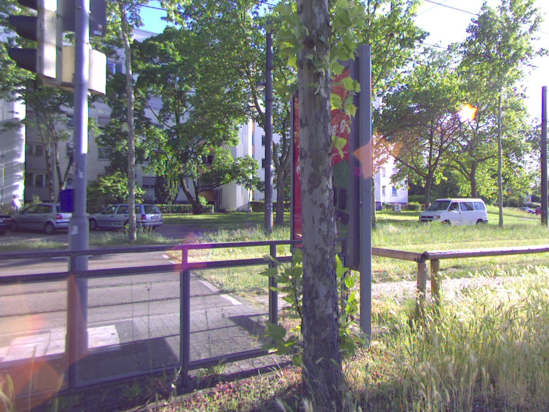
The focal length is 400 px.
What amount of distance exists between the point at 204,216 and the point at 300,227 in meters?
28.0

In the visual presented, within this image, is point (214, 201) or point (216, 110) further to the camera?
point (214, 201)

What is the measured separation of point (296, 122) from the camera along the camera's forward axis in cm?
238

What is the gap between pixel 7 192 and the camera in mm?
33609

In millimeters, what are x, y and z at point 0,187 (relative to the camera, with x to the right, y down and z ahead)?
(-21468, -1437, 33140)

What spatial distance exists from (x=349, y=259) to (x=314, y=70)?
7.35 meters

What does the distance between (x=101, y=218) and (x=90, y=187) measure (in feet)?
51.8

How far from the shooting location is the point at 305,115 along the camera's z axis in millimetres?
2314

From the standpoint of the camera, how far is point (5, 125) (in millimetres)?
33500

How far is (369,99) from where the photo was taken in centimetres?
364

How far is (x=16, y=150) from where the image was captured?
33.9 metres

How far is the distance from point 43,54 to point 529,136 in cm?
3817

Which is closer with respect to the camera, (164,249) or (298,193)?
(298,193)

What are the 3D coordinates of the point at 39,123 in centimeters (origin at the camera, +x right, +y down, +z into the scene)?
(-1739, -589, 3096)

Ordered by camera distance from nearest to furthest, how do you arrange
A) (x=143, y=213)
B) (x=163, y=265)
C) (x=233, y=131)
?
(x=163, y=265)
(x=143, y=213)
(x=233, y=131)

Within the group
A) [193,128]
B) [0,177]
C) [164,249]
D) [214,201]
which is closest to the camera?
[164,249]

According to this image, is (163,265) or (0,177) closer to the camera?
(163,265)

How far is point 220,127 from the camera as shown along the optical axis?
27.0 metres

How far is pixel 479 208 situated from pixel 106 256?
22535 mm

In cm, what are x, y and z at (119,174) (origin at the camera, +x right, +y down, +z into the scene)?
(-1443, -285, 3854)

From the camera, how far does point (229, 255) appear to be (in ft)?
32.9

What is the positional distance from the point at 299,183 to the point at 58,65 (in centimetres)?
277

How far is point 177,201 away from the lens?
3961 centimetres
